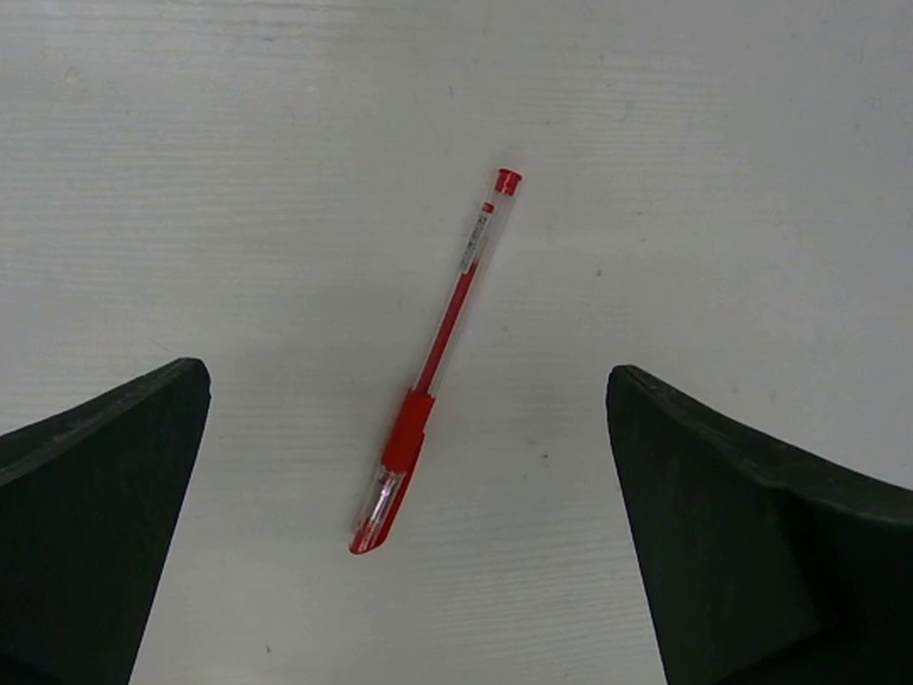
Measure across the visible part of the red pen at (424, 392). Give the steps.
Actual size ≈ 14.8 cm
Edge pixels: (362, 553), (510, 171)
Apparent size = √((510 - 362)² + (553 - 171)²) = 410 px
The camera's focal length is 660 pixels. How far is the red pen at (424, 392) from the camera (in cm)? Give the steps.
Depth = focal length × actual size / apparent size = 660 × 14.8 / 410 = 23.8 cm
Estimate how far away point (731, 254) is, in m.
0.244
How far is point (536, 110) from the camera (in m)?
0.222
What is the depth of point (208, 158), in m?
0.210
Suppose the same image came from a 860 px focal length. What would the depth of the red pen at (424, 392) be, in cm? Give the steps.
Depth = focal length × actual size / apparent size = 860 × 14.8 / 410 = 31.0 cm
